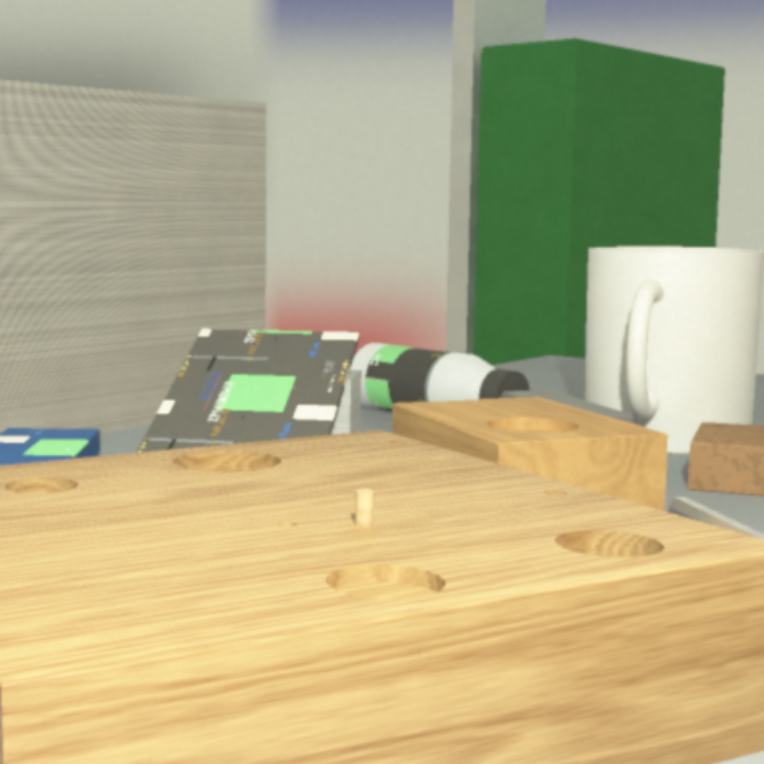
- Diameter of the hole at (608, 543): 0.026 m
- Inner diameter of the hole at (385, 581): 0.026 m
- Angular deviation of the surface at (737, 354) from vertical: 1 deg
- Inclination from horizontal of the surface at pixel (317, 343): 21 deg
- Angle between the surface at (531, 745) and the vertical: 0 deg
